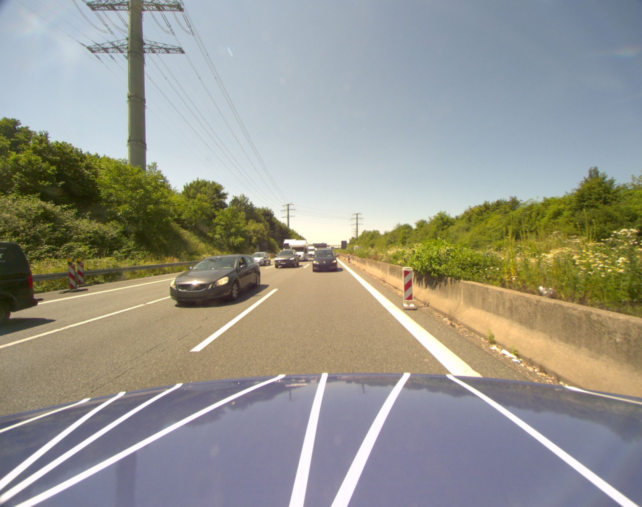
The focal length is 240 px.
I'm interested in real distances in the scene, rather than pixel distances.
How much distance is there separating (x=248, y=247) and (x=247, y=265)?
46.1 m

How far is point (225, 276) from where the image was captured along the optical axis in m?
7.59

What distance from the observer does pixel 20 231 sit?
13.7 metres

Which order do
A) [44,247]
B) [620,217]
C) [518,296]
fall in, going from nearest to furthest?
[518,296] < [44,247] < [620,217]

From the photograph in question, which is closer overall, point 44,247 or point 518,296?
point 518,296

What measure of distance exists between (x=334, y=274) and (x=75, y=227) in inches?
732

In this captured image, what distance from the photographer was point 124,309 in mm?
7552

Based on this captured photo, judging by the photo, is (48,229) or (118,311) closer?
(118,311)

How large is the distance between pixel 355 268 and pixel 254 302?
41.1ft

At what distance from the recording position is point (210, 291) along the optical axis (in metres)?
6.96

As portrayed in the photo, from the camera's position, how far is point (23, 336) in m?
5.35

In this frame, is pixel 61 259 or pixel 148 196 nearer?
pixel 61 259

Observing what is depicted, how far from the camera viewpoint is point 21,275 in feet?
19.1

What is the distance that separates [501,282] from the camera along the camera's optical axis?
4353 millimetres

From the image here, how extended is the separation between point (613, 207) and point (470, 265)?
27645 mm

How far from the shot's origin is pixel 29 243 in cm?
1417

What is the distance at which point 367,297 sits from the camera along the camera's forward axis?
8131mm

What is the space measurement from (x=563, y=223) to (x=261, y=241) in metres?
53.4

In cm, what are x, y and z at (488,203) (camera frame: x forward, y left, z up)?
(4411, -3091, 920)

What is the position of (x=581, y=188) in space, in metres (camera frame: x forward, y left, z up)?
(26.20, -28.79, 7.16)

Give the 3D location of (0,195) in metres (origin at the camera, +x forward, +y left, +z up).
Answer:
(16.40, 21.10, 3.80)

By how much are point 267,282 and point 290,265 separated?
878cm

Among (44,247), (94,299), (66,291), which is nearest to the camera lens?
(94,299)
